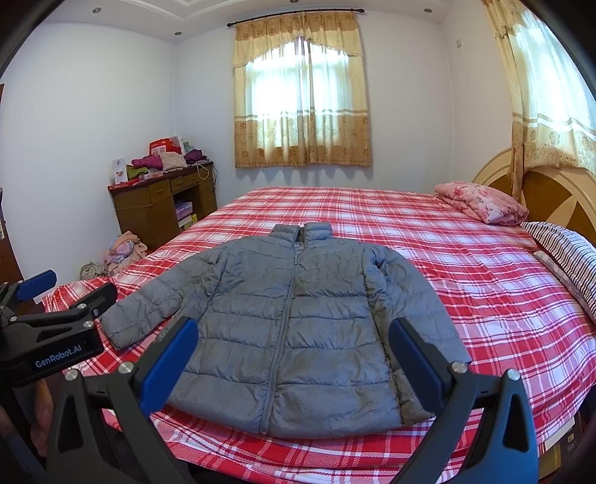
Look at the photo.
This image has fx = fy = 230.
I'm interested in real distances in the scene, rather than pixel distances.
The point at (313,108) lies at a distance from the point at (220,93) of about 1.2 m.
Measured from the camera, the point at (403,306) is 0.4 m away.
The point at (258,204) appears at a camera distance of 1.3 m.
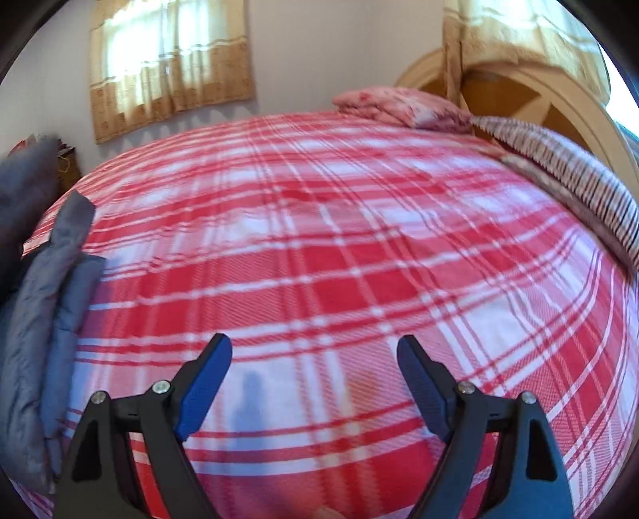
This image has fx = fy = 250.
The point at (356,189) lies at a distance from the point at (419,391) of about 0.3 m.
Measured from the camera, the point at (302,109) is 1.9 m away.
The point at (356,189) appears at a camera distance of 0.3 m.
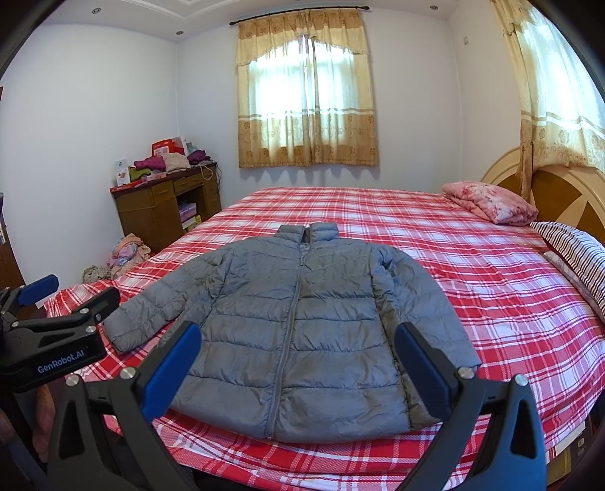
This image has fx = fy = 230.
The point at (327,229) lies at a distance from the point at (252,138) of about 2.1 m.
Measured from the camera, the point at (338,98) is 1.9 m away.
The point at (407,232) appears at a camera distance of 0.8 m.
